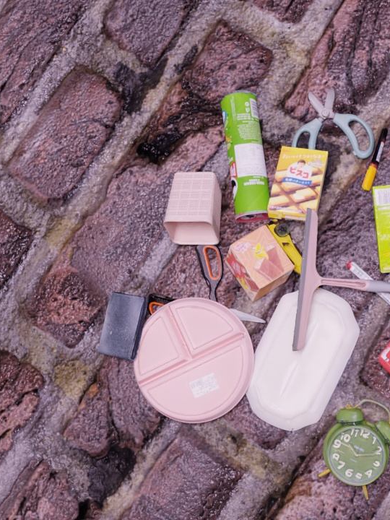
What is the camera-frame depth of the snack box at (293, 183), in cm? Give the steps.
Opposite edges: (303, 148), (290, 219)
True span across the view ~ 13.2 cm
Apparent span = sqrt((303 - 290)**2 + (219 - 148)**2) = 72 px
Focal length ~ 660 px
Distance = focal length * true span / apparent span = 660 * 13.2 / 72 = 121.0 cm
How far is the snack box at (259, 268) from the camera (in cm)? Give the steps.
Opposite edges: (241, 237), (275, 288)
True span across the view ~ 11.0 cm
Apparent span = sqrt((275 - 241)**2 + (288 - 237)**2) = 61 px
Distance = focal length * true span / apparent span = 660 * 11.0 / 61 = 119.0 cm
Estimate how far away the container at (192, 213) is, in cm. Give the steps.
Opposite edges: (192, 171), (192, 245)
True span across the view ~ 13.5 cm
Apparent span = 245 - 171 = 74 px
Distance = focal length * true span / apparent span = 660 * 13.5 / 74 = 120.4 cm
